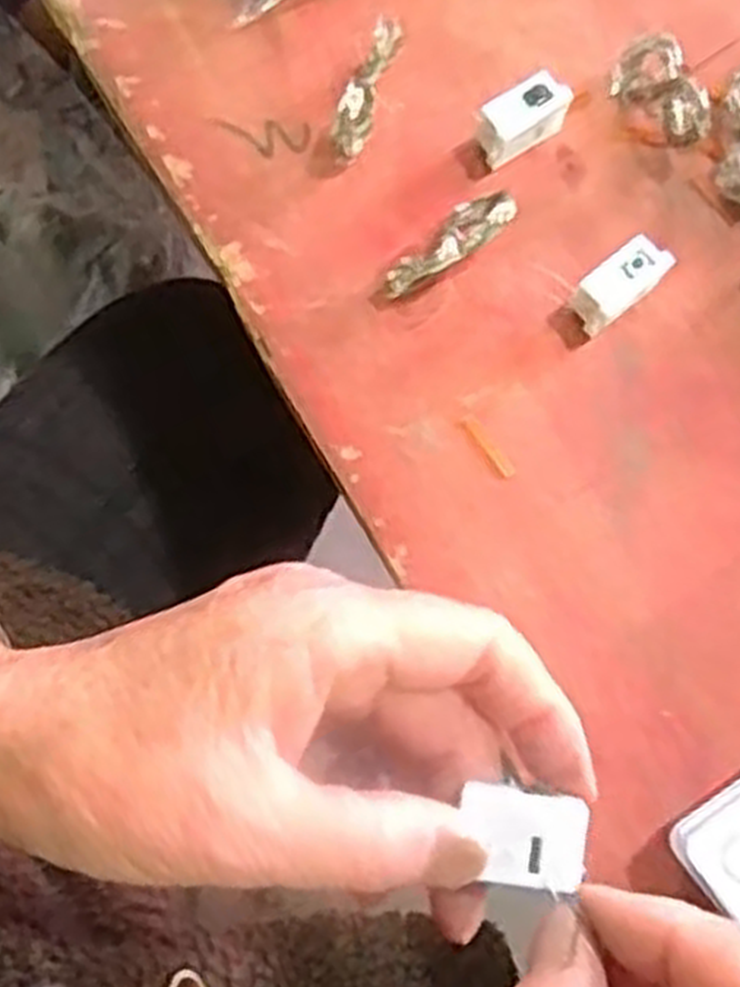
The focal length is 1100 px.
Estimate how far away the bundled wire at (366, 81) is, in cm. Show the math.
Edge pixels: (387, 17), (338, 163)
Physical size ≈ 4.8 cm
Apparent size = √((387 − 338)² + (163 − 17)²) = 154 px
Distance = focal length × physical size / apparent size = 1100 × 4.8 / 154 = 34.3 cm
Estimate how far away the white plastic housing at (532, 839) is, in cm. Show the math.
Edge pixels: (460, 814), (590, 814)
Physical size ≈ 2.7 cm
Apparent size = 590 − 460 = 130 px
Distance = focal length × physical size / apparent size = 1100 × 2.7 / 130 = 22.8 cm
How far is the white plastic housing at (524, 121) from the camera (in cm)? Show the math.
Edge pixels: (478, 145), (572, 89)
Physical size ≈ 3.4 cm
Apparent size = √((572 − 478)² + (145 − 89)²) = 109 px
Distance = focal length × physical size / apparent size = 1100 × 3.4 / 109 = 34.3 cm
